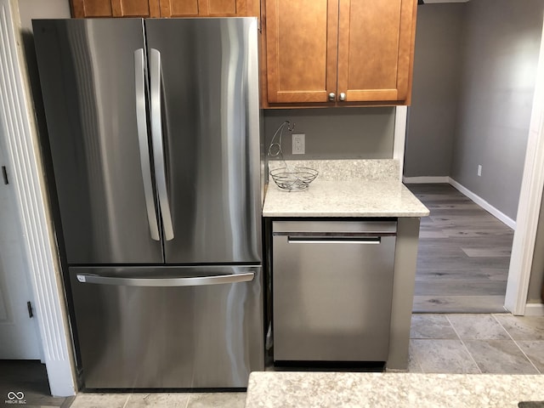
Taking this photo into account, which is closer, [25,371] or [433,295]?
[25,371]

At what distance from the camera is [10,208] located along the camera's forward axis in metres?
2.14

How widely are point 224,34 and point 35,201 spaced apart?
3.49 ft

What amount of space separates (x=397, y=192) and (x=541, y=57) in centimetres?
114

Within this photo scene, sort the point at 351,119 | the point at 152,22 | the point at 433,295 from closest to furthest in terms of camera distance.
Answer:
the point at 152,22, the point at 351,119, the point at 433,295

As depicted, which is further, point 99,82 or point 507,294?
point 507,294

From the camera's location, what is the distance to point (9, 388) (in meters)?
2.17

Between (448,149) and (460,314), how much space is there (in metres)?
3.80

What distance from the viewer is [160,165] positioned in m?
1.78

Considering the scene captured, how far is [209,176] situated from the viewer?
6.00ft

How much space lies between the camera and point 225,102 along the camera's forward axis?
5.72 feet

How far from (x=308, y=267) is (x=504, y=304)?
1633 mm

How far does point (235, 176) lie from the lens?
183 centimetres

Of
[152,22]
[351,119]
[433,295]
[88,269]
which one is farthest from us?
[433,295]

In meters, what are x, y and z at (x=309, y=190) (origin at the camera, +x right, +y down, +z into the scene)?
(0.20, -0.07, 2.30)

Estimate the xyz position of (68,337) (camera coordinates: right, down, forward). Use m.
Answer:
(-0.96, 0.63, 2.04)

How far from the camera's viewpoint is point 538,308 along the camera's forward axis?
2721mm

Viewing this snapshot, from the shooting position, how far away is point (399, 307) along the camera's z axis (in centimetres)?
212

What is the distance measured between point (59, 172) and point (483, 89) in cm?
472

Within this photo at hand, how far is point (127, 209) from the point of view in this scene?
1.87 m

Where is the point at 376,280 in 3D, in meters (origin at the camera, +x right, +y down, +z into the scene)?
(0.50, 0.36, 2.04)

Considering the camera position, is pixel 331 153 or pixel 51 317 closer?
pixel 51 317

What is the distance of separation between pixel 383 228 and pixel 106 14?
1626 millimetres
